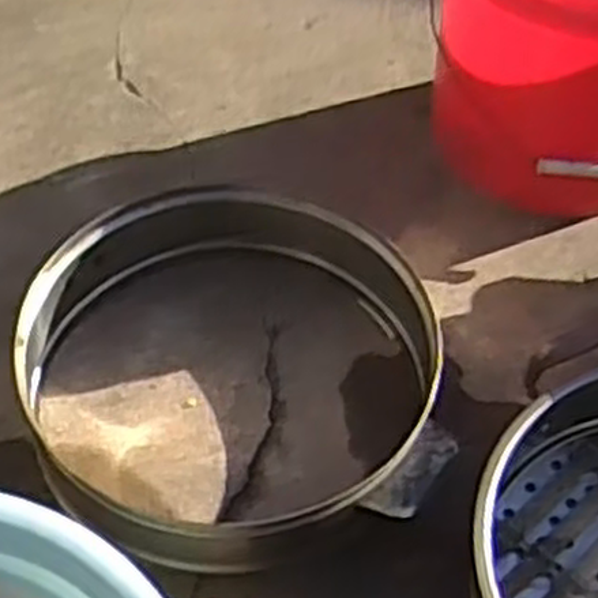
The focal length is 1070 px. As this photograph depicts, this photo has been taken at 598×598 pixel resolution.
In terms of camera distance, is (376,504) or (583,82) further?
(583,82)

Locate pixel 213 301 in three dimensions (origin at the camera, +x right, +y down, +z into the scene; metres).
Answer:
(-0.070, 0.003, 0.876)

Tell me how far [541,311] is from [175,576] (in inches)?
14.81

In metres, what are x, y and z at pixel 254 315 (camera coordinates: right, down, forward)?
(-0.037, 0.014, 0.872)

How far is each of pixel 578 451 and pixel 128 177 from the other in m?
0.457

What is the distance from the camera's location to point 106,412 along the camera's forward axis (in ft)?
2.647

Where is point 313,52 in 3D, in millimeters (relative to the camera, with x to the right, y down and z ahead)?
(14, -240, 1084)

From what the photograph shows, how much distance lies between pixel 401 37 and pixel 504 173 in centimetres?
24.2

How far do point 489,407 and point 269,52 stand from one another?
1.471ft

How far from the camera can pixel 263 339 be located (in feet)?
2.812

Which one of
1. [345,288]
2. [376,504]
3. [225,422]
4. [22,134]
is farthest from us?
[22,134]

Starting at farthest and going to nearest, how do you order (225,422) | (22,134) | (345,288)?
1. (22,134)
2. (345,288)
3. (225,422)

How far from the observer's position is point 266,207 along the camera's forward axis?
2.733 feet

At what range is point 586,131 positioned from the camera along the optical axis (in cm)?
87.6

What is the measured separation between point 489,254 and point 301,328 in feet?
0.610

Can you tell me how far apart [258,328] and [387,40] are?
1.250 feet

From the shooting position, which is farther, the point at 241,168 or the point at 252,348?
the point at 241,168

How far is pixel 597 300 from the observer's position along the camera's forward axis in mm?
902

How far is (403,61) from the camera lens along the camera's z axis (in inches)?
42.14

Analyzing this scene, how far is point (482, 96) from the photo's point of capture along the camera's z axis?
0.875 metres

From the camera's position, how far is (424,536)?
27.68 inches

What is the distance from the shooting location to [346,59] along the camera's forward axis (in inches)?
42.39

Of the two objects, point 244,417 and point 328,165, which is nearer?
point 244,417
